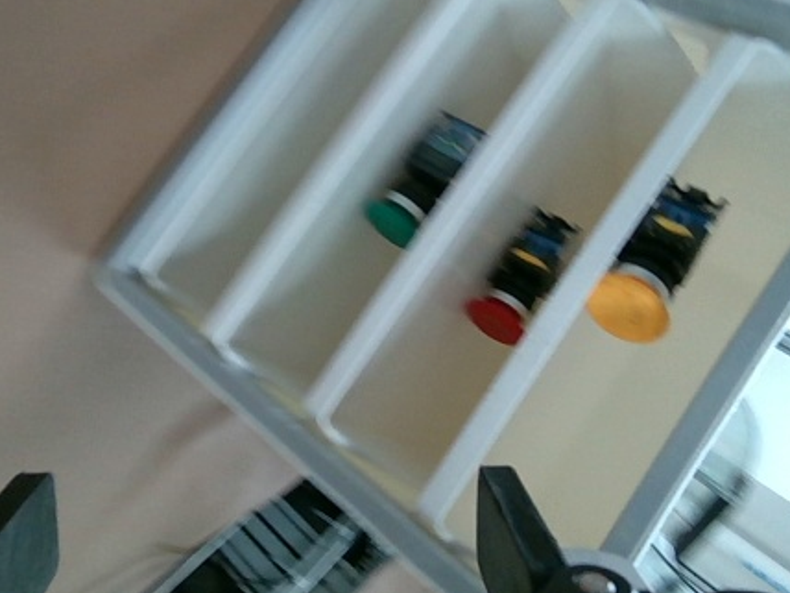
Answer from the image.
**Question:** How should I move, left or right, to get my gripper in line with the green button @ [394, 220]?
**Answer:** right

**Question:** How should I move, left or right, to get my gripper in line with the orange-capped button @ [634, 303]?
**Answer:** right

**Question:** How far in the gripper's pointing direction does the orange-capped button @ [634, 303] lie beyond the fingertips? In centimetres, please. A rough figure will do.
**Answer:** 14

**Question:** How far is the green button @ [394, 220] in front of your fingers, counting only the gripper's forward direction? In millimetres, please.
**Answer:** 239

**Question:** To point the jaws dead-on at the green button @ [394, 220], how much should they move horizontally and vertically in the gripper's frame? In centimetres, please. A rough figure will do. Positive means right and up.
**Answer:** [5, 4]

